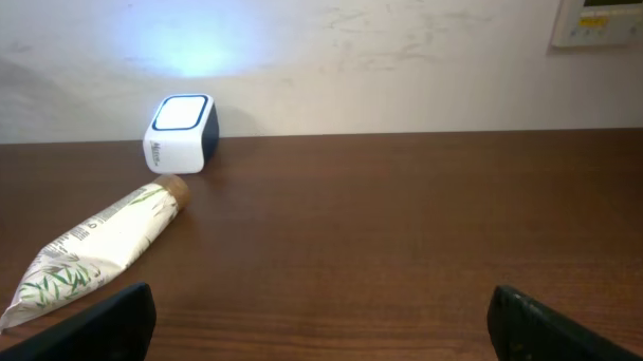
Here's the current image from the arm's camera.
sensor-to-spot at pixel x=327, y=141 distance: 60.5 centimetres
the spot at pixel x=111, y=165 distance to camera: 56.1 centimetres
sensor-to-spot at pixel x=51, y=194 distance: 48.7 centimetres
the spot at pixel x=490, y=33 → the spot at pixel x=51, y=194 length: 70.3 centimetres
the spot at pixel x=490, y=33 or the spot at pixel x=14, y=148 farther away: The spot at pixel x=14, y=148
lens-to-spot at pixel x=12, y=88 distance: 61.4 centimetres
